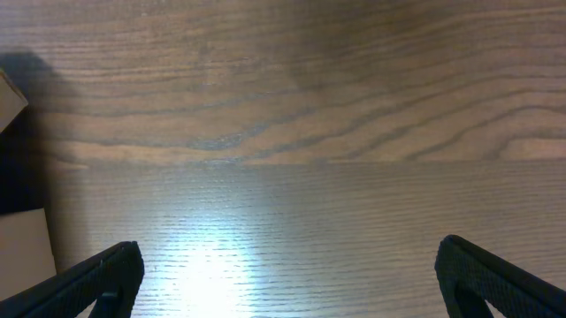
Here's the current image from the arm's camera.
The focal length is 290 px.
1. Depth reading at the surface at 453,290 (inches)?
Around 3.1 inches.
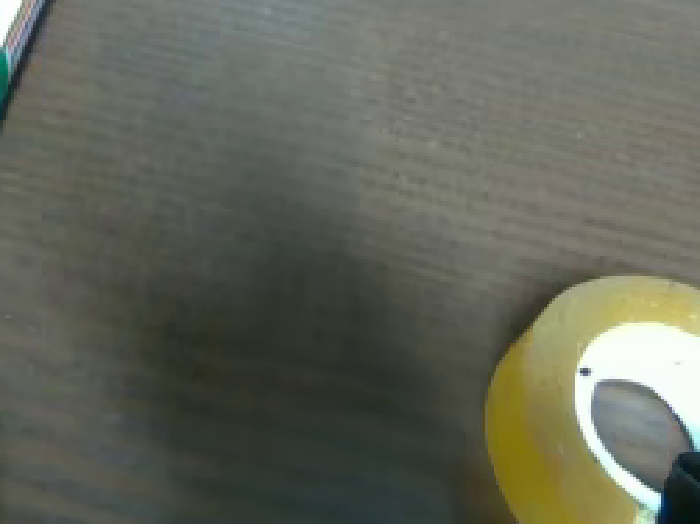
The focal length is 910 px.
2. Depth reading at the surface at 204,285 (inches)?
Around 7.1 inches.
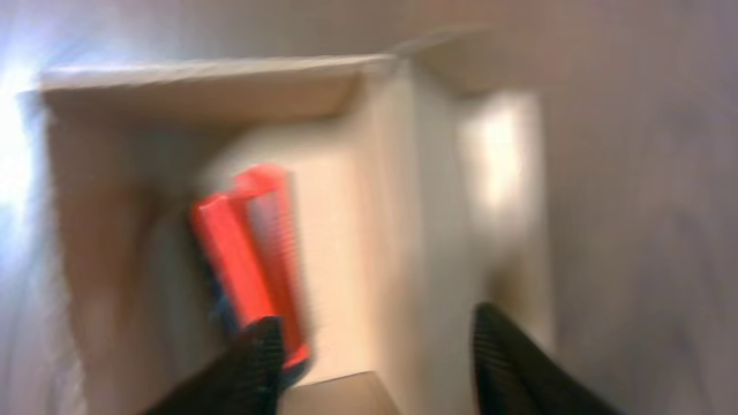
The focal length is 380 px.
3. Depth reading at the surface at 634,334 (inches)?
Around 12.6 inches.
